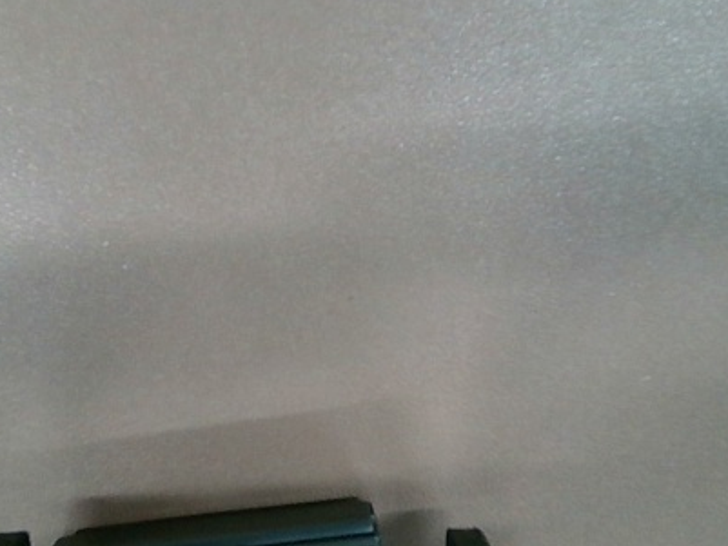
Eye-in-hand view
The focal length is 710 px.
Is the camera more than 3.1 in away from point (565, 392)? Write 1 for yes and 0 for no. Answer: 1
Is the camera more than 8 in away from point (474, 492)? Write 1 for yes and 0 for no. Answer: 0
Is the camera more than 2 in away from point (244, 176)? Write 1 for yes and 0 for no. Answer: 1
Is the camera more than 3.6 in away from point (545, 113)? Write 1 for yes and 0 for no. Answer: 1
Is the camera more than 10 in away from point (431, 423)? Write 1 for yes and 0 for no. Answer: 0
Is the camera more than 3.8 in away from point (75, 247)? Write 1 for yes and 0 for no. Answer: 1
